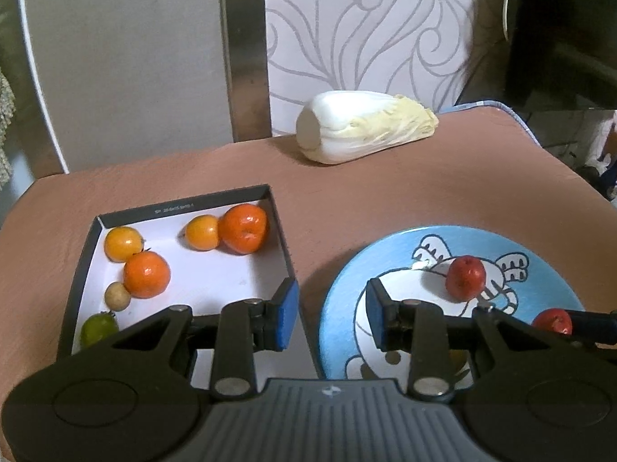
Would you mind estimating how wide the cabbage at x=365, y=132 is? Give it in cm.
7.9
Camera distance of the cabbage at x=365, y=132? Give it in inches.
14.7
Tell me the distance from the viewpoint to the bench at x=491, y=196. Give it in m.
0.364
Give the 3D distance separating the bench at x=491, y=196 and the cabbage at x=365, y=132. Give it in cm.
16.5
